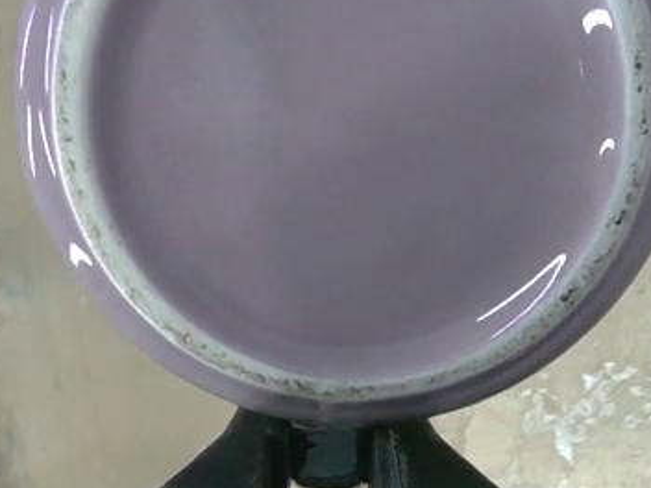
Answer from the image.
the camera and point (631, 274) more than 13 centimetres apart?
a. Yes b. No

b

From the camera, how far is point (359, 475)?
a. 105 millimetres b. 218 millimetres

a

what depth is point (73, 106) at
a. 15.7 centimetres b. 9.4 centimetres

b

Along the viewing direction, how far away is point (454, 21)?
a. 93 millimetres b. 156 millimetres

a

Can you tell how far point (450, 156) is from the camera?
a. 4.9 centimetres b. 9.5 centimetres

b

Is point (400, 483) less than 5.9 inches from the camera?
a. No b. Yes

b

